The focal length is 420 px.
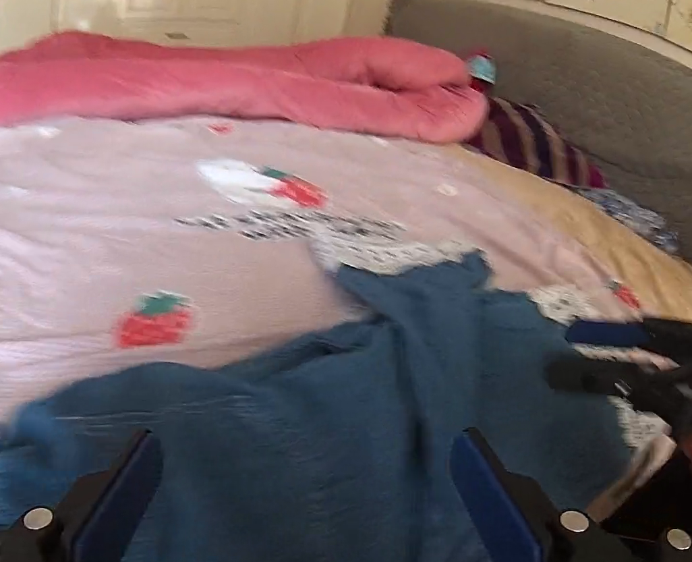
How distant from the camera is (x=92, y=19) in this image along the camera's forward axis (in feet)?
5.91

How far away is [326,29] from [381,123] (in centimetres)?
226.5

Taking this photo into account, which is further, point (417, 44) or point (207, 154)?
point (417, 44)

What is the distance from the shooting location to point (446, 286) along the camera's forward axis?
0.33m

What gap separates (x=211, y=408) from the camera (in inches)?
7.29

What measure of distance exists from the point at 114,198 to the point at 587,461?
494 mm

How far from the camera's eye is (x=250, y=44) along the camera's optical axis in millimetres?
2422

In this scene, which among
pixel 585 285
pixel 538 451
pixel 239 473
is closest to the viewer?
pixel 239 473

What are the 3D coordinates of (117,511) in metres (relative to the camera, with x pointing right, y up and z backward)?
(-0.049, -0.049, -0.069)

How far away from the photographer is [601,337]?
0.781 feet

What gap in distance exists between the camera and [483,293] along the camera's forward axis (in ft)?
1.23

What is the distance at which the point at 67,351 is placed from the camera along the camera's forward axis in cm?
22.4

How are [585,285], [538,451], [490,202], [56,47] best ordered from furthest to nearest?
[56,47] → [490,202] → [585,285] → [538,451]

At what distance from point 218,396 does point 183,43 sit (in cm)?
273.9

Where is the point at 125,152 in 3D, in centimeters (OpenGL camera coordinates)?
(-29.7, 18.6, -49.5)

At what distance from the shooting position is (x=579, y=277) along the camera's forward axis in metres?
0.49

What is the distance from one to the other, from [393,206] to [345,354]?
323 mm

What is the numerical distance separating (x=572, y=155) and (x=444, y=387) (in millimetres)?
1082

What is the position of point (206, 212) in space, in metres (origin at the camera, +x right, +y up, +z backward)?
(-0.141, 0.073, -0.405)

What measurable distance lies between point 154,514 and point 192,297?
18.4 cm

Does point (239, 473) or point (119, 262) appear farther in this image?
point (119, 262)

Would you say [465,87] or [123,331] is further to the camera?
[465,87]

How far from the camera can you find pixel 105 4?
5.853ft
